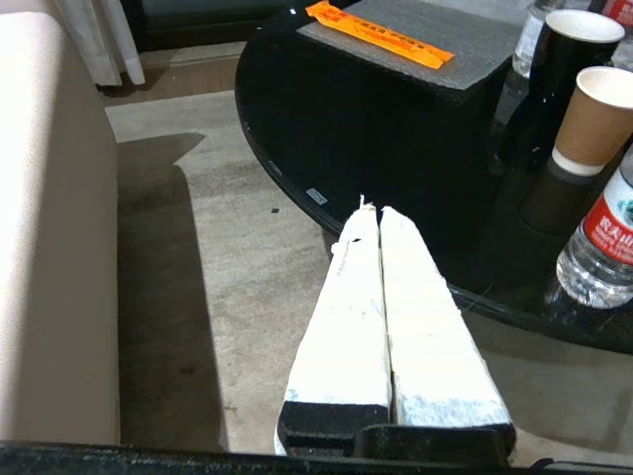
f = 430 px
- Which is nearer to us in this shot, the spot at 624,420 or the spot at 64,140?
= spot at 64,140
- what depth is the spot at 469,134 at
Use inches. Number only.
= 20.3
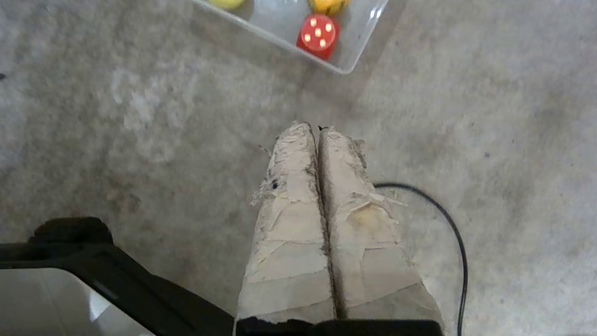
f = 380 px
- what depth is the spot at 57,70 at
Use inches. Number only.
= 22.0
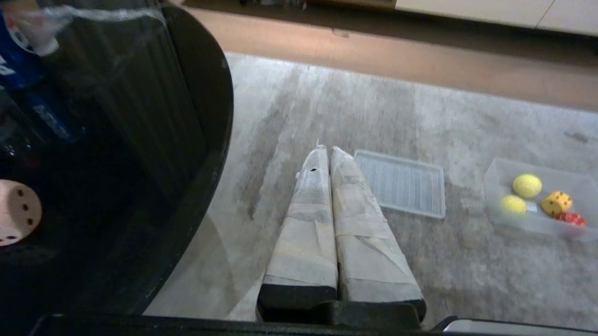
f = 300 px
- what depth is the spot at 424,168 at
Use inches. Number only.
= 35.9
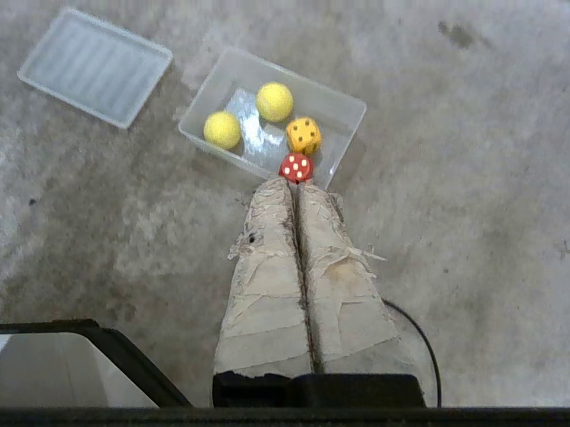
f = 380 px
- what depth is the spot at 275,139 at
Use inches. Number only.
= 27.3
